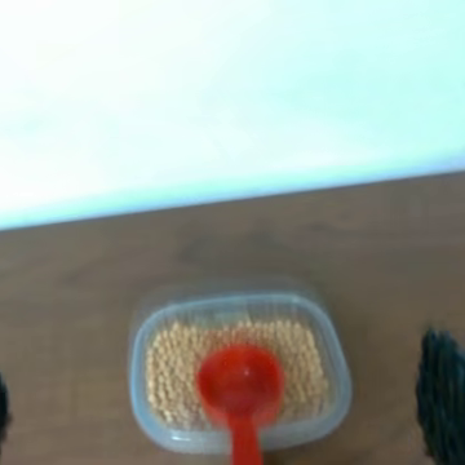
(1) Is the red plastic scoop near (240, 381) positioned to the left or right of the gripper in this frame? Reply in plain English.
Solution: It's right for the red plastic scoop near (240, 381).
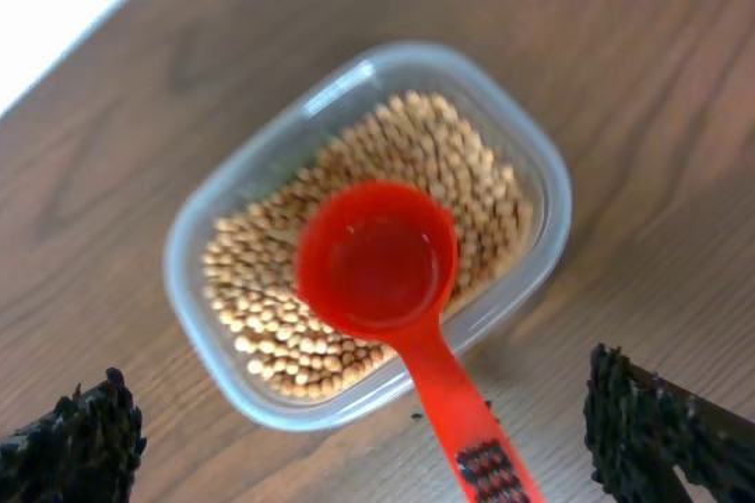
(2) Is the bowl near (401, 67) positioned to the left or right of the gripper in this frame? Reply in plain English.
Solution: It's right for the bowl near (401, 67).
